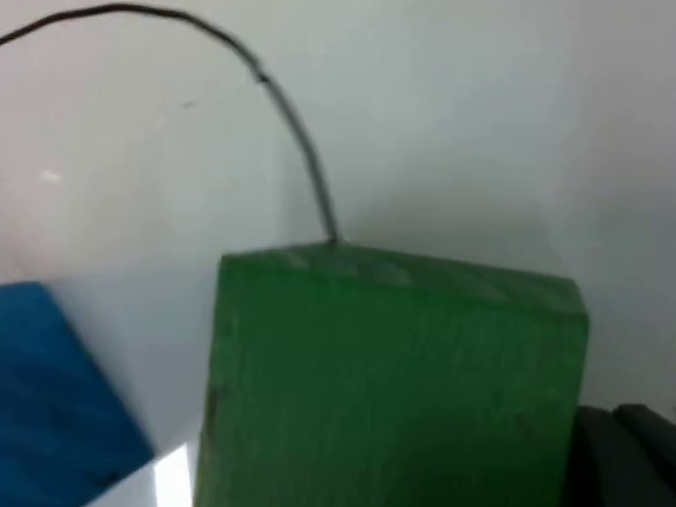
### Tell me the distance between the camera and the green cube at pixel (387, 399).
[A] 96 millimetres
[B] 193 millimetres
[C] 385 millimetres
A

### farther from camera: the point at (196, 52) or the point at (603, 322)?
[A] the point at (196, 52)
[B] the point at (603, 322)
A

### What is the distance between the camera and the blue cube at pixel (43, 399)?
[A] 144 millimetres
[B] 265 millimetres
A

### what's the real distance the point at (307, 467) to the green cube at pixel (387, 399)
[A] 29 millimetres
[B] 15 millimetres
B

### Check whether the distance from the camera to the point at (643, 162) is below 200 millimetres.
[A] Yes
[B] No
A

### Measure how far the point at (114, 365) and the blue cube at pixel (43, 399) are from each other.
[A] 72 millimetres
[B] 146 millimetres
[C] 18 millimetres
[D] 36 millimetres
C

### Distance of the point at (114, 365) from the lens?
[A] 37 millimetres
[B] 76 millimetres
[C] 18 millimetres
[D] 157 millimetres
D

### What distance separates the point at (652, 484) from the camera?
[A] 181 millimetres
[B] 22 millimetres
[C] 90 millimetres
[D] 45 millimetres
C

